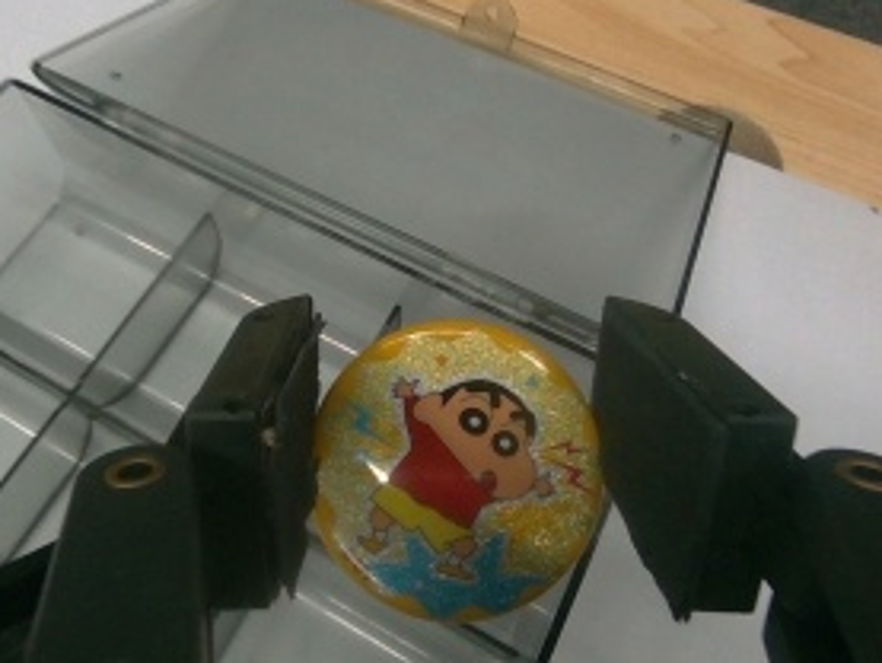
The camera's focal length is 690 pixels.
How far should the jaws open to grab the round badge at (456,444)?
3.4 centimetres.
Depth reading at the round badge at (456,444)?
8.4 centimetres.
